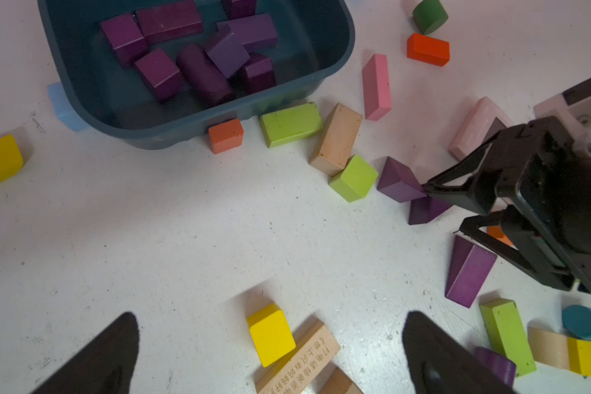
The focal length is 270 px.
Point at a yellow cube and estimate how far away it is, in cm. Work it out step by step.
Location: (270, 330)
Opposite edges: (253, 342), (289, 326)
Apparent span = sqrt((289 - 253)**2 + (342 - 326)**2) = 39 px
True span ~ 2.9 cm
Depth = focal length * true span / apparent span = 270 * 2.9 / 39 = 20.1 cm
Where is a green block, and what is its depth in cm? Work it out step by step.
Location: (506, 333)
Opposite edges: (490, 343), (525, 332)
Apparent span = sqrt((525 - 490)**2 + (343 - 332)**2) = 37 px
True span ~ 3.4 cm
Depth = focal length * true span / apparent span = 270 * 3.4 / 37 = 24.8 cm
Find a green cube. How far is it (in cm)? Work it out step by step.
Location: (351, 182)
Opposite edges: (341, 195), (369, 164)
Apparent span = sqrt((369 - 341)**2 + (195 - 164)**2) = 42 px
True span ~ 3.8 cm
Depth = focal length * true span / apparent span = 270 * 3.8 / 42 = 24.4 cm
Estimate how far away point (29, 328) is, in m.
0.209
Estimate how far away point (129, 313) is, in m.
0.092
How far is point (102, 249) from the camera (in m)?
0.230
